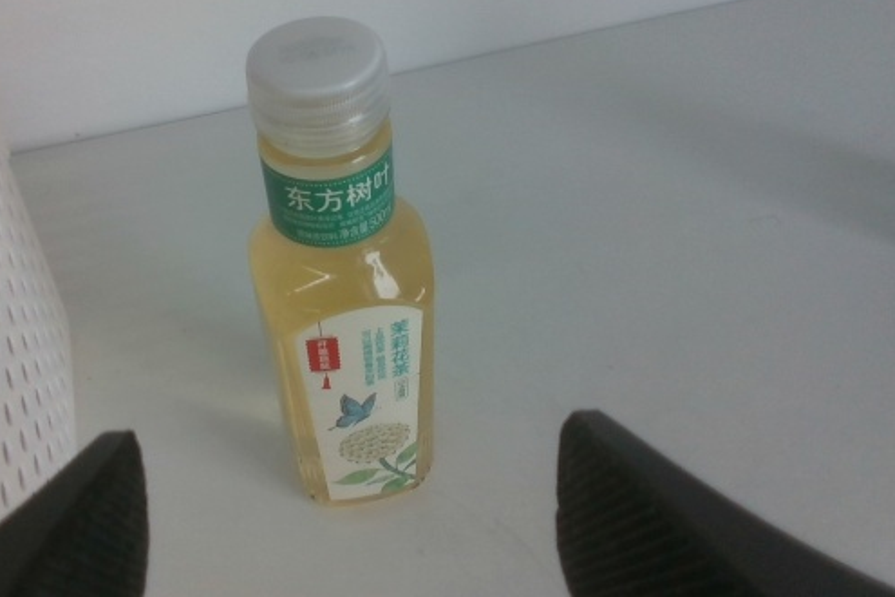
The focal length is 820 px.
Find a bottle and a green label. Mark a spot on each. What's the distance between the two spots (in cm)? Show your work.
Bottle: pixel (340, 250), depth ≈ 24.2 cm
Green label: pixel (328, 214), depth ≈ 23.1 cm
Difference in the image plane ≈ 1.1 cm
Depth difference = 24.2 − 23.1 = 1.1 cm
Straight-line distance = √(difference in the image plane² + depth difference²) = √(1.1² + 1.1²) = 1.6 cm
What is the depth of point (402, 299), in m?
0.251
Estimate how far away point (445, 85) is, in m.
0.546
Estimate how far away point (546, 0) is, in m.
0.562
